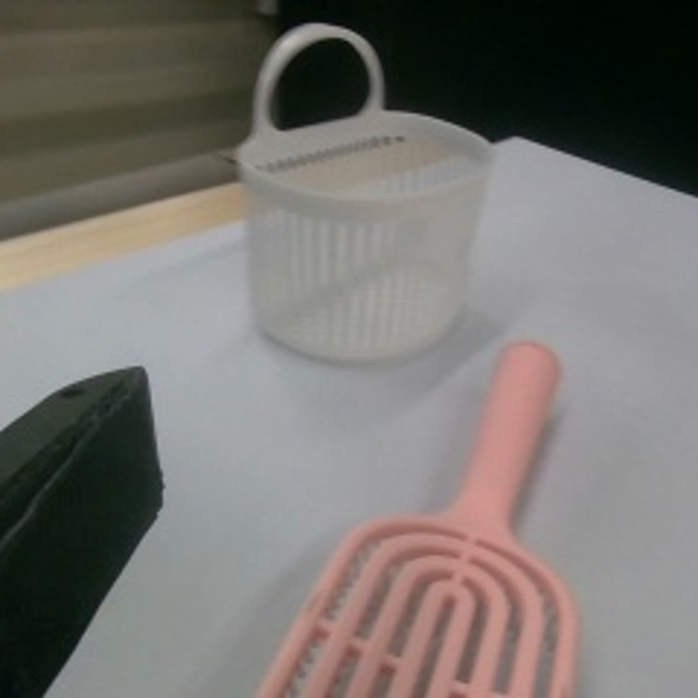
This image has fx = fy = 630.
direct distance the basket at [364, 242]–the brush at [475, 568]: 14.2cm
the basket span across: 11.6cm
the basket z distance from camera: 27.0cm
